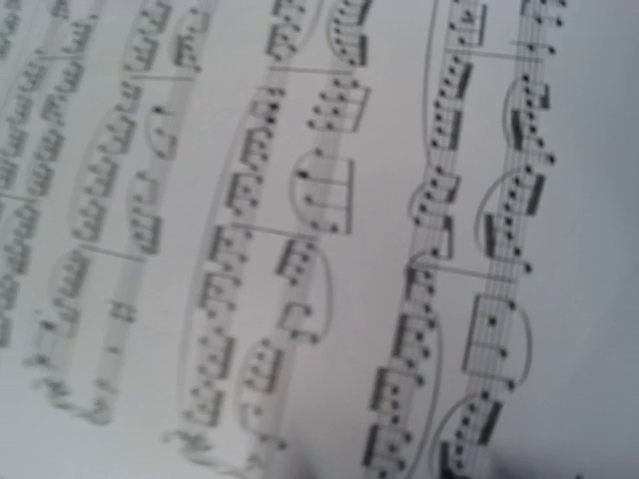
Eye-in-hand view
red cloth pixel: Can't see any red cloth
the spot at pixel x=44, y=291 range from camera: 14 cm
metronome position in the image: No metronome visible
